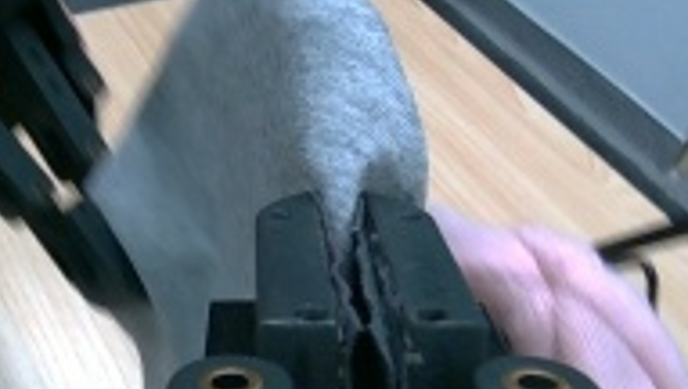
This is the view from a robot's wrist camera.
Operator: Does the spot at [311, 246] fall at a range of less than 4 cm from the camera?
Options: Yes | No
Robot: No
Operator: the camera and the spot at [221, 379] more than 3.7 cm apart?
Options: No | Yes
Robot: Yes
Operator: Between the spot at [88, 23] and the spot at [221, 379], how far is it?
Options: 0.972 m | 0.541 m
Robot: 0.541 m
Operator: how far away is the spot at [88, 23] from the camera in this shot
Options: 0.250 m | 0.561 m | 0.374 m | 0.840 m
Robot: 0.561 m
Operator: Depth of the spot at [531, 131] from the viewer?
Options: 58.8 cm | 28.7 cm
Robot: 58.8 cm
